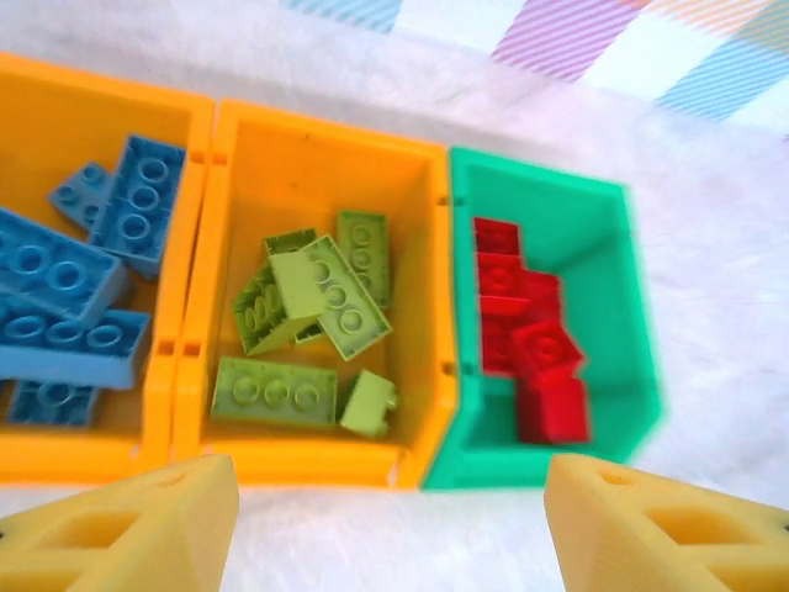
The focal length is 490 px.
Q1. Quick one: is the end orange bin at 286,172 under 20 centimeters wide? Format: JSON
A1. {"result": true}

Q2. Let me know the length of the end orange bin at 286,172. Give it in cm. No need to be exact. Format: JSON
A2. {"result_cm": 18}

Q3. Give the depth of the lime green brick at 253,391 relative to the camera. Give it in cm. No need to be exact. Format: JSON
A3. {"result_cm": 25}

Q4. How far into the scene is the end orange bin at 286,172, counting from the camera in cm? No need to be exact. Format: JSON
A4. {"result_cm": 27}

